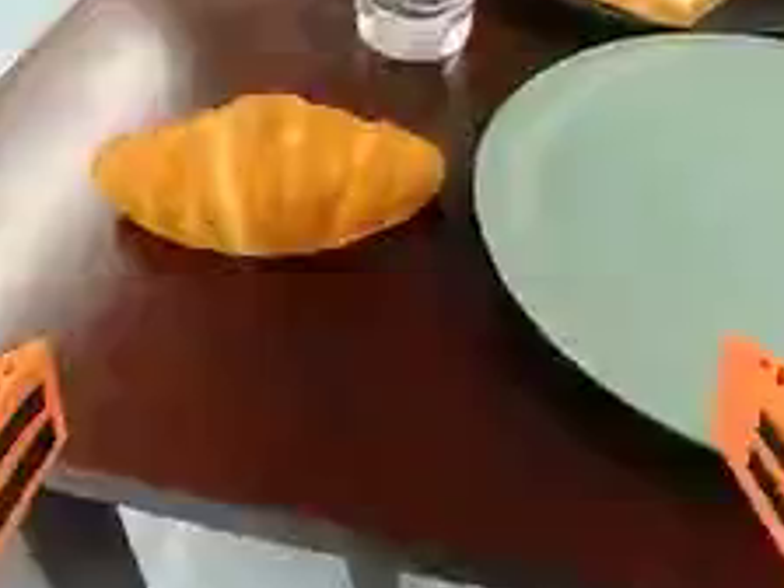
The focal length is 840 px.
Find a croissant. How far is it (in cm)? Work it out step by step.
Location: (264, 176)
Opposite edges: (96, 175), (442, 175)
Size in pixels = 442 - 96 = 346 px
True size ~ 14.1 cm
Depth = focal length * true size / size in pixels = 840 * 14.1 / 346 = 34.2 cm
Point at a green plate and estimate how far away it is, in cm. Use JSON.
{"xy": [684, 194], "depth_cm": 35.2}
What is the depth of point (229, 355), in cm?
29.6
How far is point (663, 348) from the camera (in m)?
0.287
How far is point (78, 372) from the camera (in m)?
0.290
